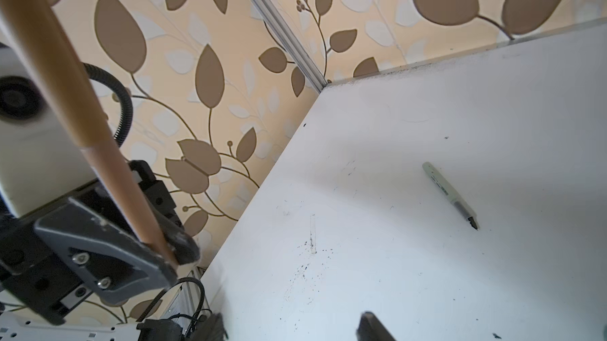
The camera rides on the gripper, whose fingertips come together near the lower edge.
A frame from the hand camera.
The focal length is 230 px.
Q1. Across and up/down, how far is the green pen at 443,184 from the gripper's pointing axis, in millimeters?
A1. 222 mm right, 42 mm down

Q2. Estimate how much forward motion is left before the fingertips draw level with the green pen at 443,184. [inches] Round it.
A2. 9 in

